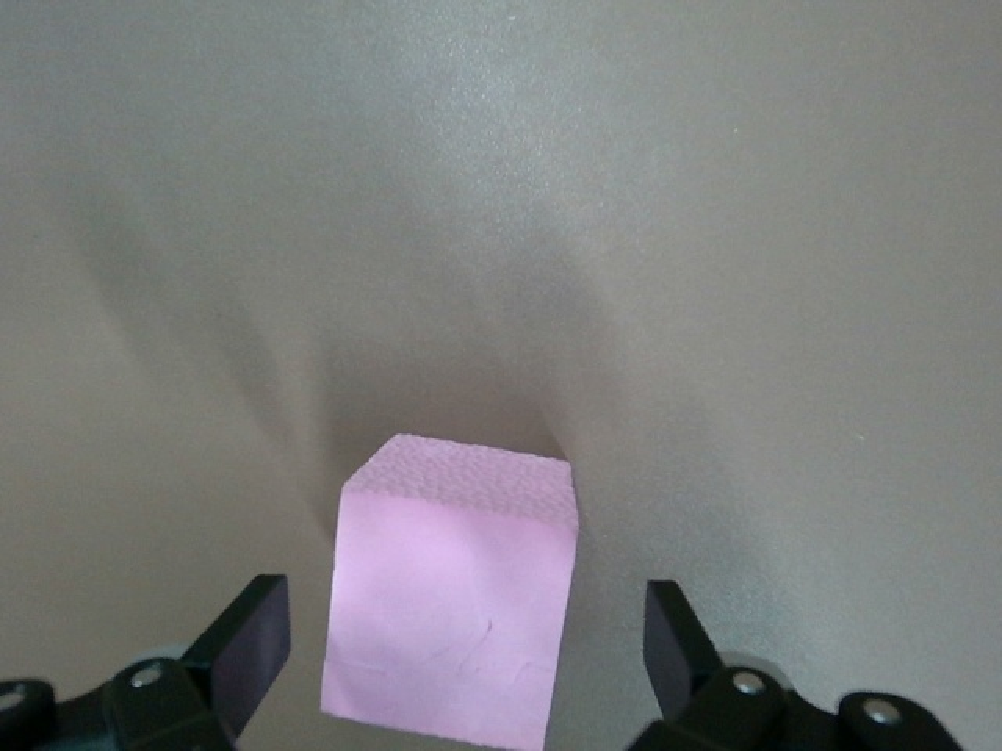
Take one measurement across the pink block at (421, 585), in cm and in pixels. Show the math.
Physical span ≈ 5.9 cm
Opposite edges: (334, 571), (564, 609)
Span in the image = sqrt((564 - 334)^2 + (609 - 571)^2) = 233 px
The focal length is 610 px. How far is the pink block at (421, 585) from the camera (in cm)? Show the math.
Depth = focal length * physical span / span in the image = 610 * 5.9 / 233 = 15.4 cm
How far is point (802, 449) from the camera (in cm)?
20.1
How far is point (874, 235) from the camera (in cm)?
19.1
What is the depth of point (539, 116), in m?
0.192
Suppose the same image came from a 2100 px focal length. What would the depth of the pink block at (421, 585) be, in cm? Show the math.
Depth = focal length * physical span / span in the image = 2100 * 5.9 / 233 = 53.2 cm
